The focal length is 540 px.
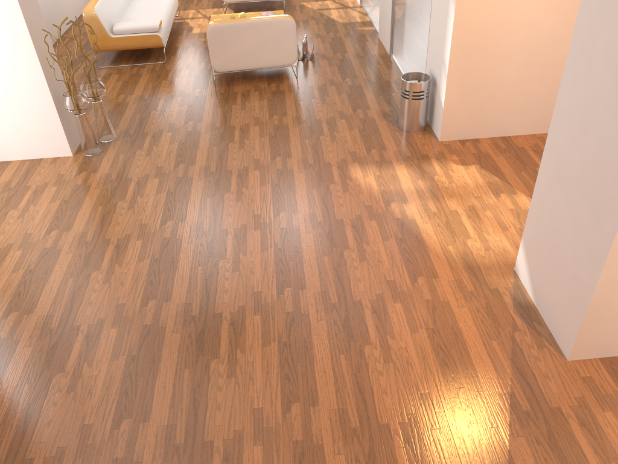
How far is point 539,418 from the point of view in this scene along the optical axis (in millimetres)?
2437

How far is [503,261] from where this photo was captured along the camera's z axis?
330 cm

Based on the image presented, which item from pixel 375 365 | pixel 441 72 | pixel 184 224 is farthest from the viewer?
pixel 441 72

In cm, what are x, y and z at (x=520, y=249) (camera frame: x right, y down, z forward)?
(124, 10, 313)

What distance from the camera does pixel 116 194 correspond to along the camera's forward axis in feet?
13.5

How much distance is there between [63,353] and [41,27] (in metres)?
2.76

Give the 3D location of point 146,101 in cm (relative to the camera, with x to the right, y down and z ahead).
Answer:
(-167, -134, 551)

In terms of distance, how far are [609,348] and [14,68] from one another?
4.46 m

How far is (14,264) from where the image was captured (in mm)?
3483

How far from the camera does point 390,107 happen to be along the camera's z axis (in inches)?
202

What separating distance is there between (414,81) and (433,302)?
2942 millimetres

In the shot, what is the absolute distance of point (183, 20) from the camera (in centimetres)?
777

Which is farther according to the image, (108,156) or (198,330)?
(108,156)

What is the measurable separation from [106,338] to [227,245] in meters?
0.97

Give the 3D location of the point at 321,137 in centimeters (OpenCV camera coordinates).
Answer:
(11, -83, 470)

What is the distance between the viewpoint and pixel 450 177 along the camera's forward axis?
4.09 m

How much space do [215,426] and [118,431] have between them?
45cm

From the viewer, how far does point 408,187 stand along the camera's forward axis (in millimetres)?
4003

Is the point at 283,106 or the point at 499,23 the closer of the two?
the point at 499,23

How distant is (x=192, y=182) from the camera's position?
13.8 ft

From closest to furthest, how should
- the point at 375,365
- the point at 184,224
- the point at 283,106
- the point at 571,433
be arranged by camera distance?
the point at 571,433 < the point at 375,365 < the point at 184,224 < the point at 283,106

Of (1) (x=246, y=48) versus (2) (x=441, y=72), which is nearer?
(2) (x=441, y=72)

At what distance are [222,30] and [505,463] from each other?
461 cm
